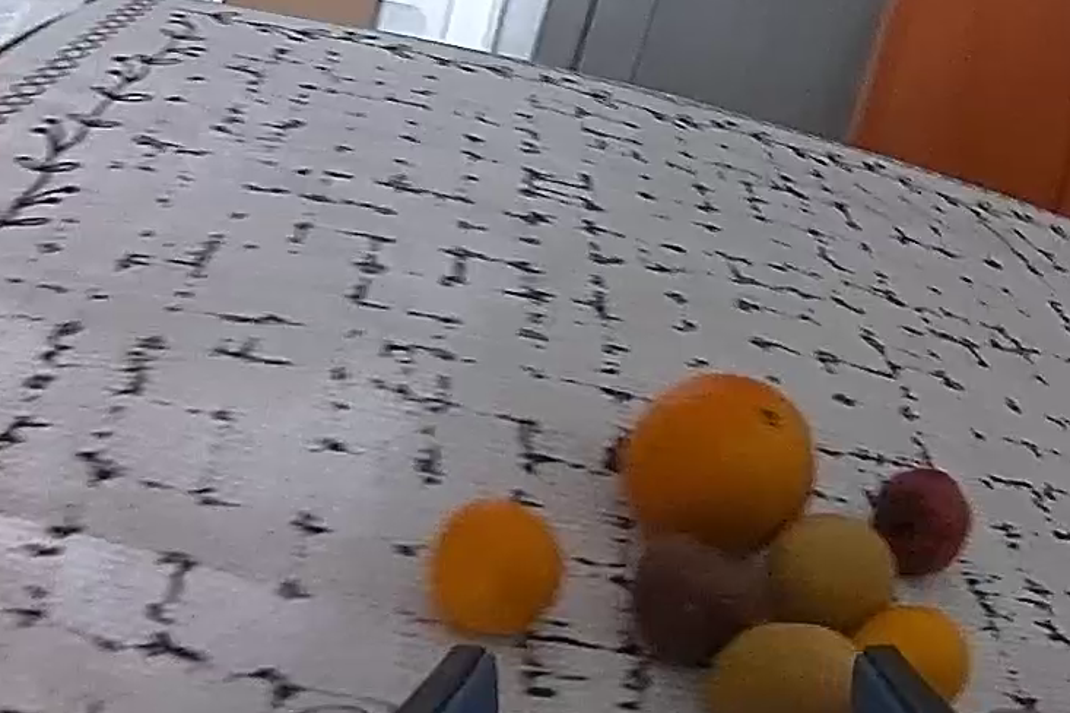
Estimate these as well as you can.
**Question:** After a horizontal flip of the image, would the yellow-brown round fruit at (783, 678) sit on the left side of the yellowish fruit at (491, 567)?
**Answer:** yes

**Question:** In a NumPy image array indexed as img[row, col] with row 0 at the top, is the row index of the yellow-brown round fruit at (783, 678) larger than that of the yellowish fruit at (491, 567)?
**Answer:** yes

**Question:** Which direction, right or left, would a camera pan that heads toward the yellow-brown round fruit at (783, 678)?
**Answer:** right

